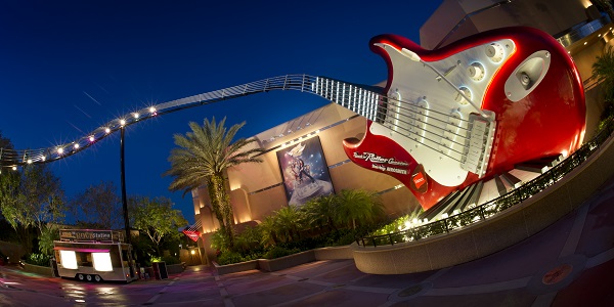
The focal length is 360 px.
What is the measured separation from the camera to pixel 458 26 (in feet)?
74.6

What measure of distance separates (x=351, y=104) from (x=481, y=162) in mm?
6037

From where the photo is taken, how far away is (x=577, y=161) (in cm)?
1062

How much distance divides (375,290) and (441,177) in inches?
267

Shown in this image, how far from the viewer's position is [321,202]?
2573 centimetres

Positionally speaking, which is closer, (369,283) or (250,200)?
(369,283)

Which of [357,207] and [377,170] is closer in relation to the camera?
[377,170]

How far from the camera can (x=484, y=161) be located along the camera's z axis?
1316cm

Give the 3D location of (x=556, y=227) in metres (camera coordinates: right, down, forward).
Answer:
(6.30, 1.87, 9.02)

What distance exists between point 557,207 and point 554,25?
18.4m

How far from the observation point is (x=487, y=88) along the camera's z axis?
12555mm

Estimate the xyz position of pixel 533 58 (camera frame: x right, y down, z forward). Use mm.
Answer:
(7359, -3073, 11586)

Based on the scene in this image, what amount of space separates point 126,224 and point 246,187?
1344 centimetres

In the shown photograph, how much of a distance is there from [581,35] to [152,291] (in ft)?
88.0

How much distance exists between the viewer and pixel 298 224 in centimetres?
2609

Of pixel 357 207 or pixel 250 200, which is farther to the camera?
pixel 250 200

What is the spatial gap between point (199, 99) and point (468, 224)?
13229 millimetres

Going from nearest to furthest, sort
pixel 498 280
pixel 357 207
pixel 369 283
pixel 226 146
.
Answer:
pixel 498 280 → pixel 369 283 → pixel 357 207 → pixel 226 146

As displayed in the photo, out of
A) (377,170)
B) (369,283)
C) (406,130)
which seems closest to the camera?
(369,283)

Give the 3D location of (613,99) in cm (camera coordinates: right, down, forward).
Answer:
(1614, -283, 1880)

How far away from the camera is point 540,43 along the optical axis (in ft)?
36.9

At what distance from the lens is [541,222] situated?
953 centimetres

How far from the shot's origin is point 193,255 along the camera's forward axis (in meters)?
44.5
